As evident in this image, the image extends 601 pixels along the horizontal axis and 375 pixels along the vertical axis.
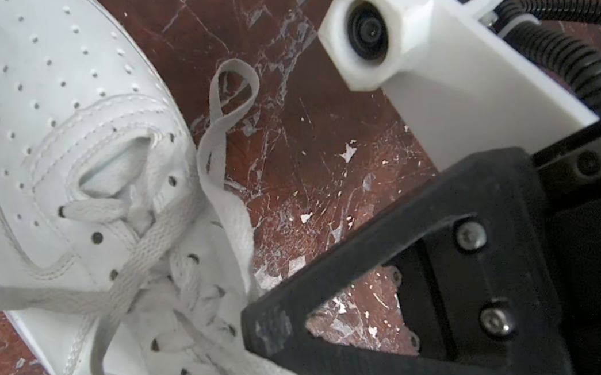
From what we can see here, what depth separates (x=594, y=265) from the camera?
0.339ft

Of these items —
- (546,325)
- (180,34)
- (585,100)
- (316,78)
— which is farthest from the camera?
(316,78)

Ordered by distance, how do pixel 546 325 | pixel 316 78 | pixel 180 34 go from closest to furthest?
pixel 546 325 → pixel 180 34 → pixel 316 78

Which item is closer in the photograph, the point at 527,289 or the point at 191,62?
the point at 527,289

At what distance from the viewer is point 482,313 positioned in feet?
0.350

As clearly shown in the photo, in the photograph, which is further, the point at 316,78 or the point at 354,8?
the point at 316,78

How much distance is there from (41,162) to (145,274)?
0.158ft

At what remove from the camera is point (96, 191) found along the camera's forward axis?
0.394 ft

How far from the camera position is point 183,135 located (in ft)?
0.458

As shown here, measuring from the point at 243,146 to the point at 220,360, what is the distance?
5.27 inches

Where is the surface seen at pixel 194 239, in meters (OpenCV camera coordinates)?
(-0.035, 0.016, 0.122)

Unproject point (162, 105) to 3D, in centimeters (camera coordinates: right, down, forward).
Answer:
(-5.0, -2.7, 13.6)

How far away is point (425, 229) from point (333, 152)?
0.149m

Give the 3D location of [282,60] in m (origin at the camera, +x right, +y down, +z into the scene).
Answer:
(-0.013, -0.068, 0.238)

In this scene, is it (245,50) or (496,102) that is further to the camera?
(245,50)

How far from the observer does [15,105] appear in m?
0.118

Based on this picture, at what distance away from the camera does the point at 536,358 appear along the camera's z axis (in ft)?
0.327

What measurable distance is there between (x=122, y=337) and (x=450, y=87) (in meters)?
0.133

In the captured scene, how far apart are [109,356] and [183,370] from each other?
0.095 feet

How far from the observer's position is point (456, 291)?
11.3 centimetres

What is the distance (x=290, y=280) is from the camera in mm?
102

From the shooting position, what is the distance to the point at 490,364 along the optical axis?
10.4 cm

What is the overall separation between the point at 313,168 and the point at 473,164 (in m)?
0.138
